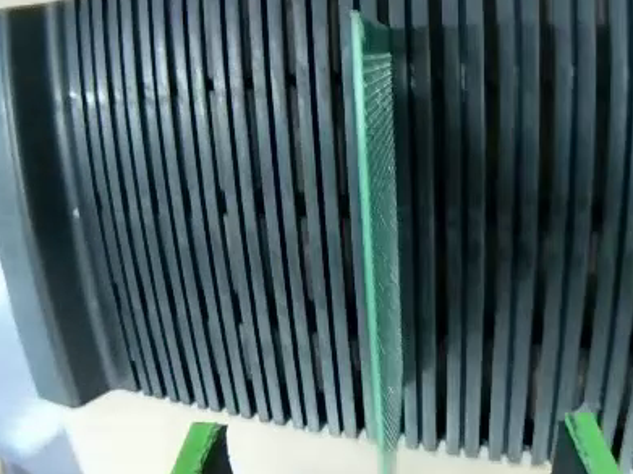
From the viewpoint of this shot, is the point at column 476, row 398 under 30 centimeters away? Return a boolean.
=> true
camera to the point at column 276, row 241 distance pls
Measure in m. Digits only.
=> 0.208
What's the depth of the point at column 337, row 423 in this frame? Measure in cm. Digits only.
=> 22.6
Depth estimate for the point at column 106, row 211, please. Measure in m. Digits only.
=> 0.239
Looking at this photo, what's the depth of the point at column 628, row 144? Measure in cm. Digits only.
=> 15.3
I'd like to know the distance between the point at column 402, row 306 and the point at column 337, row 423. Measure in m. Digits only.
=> 0.062
